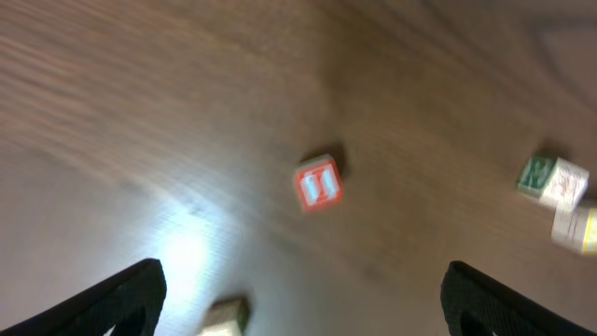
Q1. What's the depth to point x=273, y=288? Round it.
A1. about 27 cm

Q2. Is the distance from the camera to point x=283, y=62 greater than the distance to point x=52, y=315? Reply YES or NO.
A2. YES

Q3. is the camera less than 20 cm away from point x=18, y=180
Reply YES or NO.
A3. NO

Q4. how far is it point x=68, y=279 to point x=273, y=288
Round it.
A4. about 18 cm

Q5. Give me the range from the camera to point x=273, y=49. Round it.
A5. about 24 cm

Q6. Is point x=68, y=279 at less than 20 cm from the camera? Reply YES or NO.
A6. NO

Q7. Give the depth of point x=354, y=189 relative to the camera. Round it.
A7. about 26 cm

